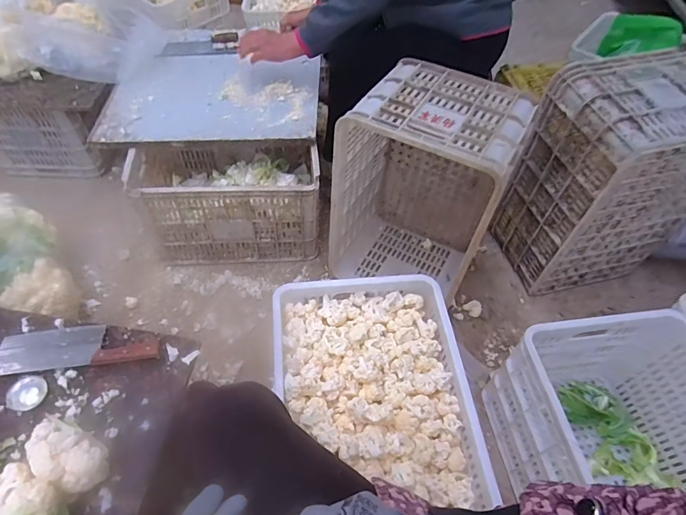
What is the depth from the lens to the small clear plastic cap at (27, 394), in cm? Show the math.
Edges: (6, 393), (47, 393)
Physical span across the view ≈ 7.3 cm
Apparent span = 47 - 6 = 41 px
Focal length ≈ 420 px
Distance = focal length × physical span / apparent span = 420 × 7.3 / 41 = 74.8 cm
